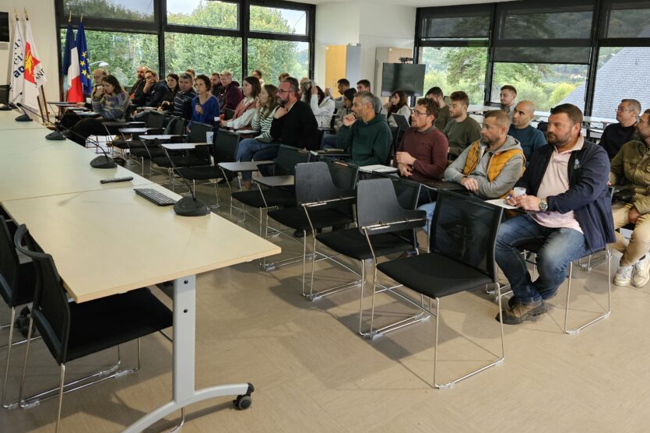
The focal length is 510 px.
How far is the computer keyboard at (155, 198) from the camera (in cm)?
305.4
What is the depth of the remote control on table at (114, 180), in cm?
351.0
